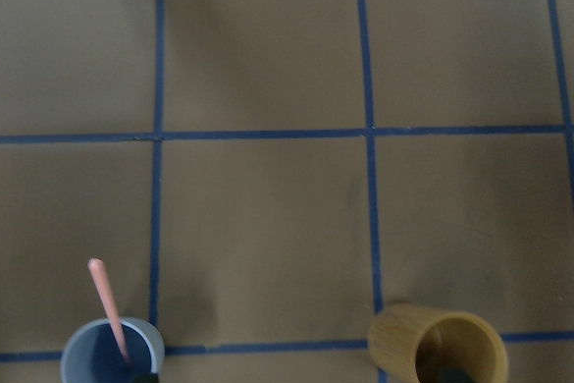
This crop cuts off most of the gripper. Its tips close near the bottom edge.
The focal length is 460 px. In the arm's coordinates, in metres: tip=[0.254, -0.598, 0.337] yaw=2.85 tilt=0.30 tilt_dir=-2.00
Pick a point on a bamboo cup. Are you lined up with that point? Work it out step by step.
Bamboo cup: pixel (415, 340)
Spot straight below the gripper: (263, 327)
Gap right in the image ≈ 0.122 m
Gap up in the image ≈ -0.006 m
Image right, in the arm's axes = (cos(yaw), sin(yaw)) = (cos(2.85), sin(2.85)) = (-0.958, 0.287)
Image up, in the arm's axes = (-sin(yaw), cos(yaw)) = (-0.287, -0.958)
Move = gap right * image right + gap up * image up = 0.122 * (-0.958, 0.287) + (-0.006) * (-0.287, -0.958) = (-0.115, 0.041) m
Target = tip + move = (0.254, -0.598) + (-0.115, 0.041) = (0.139, -0.557) m
Distance to move = sqrt((-0.115)^2 + 0.041^2) = 0.122 m
Lined up (within 0.02 m)? 0.122 >= 0.02, so no
